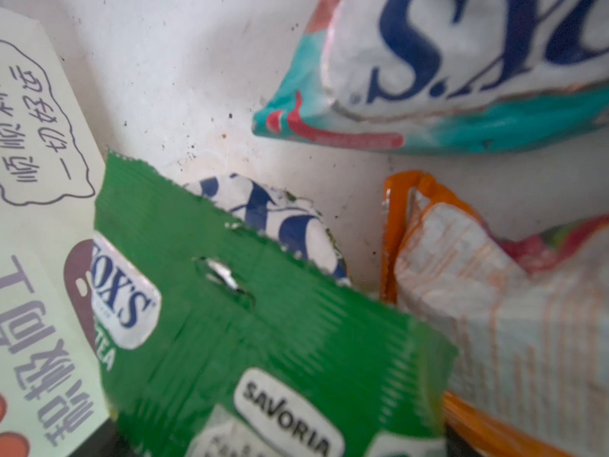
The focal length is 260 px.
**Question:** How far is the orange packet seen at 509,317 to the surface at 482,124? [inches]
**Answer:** 1.8

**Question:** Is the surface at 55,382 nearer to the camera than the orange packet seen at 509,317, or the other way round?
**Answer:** orange packet seen at 509,317

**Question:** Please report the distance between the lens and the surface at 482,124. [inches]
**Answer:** 3.0

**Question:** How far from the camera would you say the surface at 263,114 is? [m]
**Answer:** 0.072

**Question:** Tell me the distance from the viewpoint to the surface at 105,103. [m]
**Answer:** 0.156

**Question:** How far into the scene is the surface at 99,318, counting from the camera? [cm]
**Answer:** 5.7

